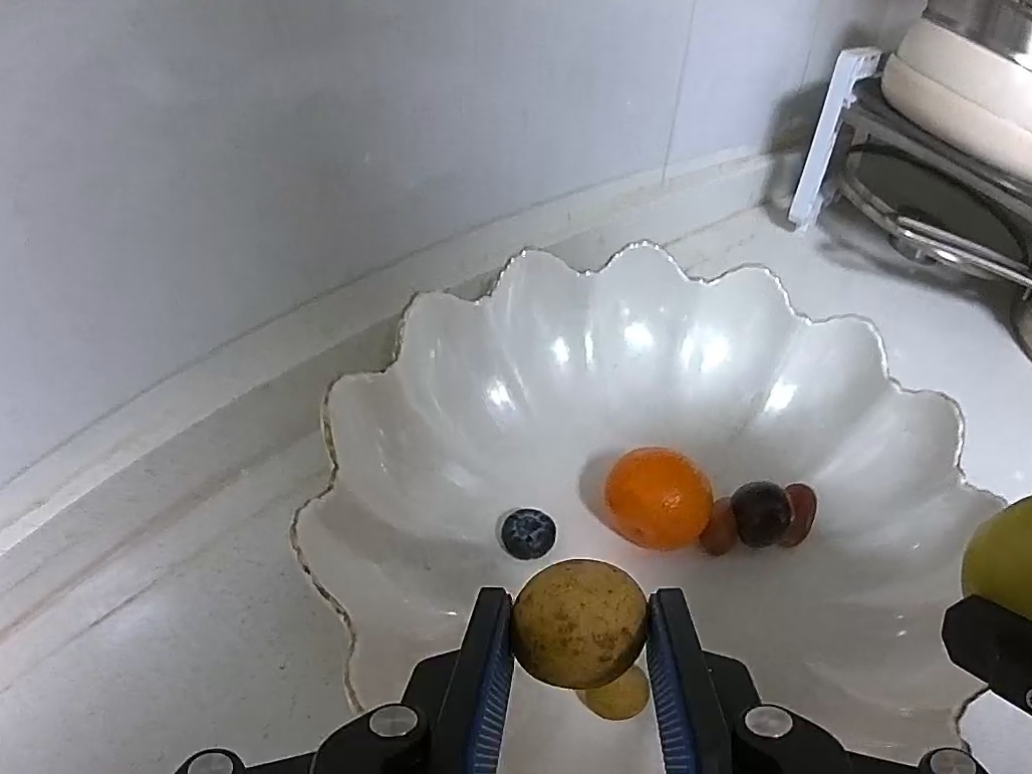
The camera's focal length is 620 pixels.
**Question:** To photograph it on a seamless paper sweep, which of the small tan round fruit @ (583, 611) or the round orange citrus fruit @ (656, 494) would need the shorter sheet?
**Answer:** The small tan round fruit.

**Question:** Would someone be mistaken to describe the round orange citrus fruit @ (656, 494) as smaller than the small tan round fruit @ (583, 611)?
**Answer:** Yes.

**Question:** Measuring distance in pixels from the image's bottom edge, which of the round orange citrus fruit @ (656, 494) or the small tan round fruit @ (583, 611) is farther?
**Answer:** The round orange citrus fruit.

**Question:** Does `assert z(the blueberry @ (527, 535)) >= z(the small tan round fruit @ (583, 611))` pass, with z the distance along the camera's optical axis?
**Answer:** Yes.

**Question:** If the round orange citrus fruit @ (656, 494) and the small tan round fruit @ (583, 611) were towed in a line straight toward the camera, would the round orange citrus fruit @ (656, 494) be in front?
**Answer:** No.

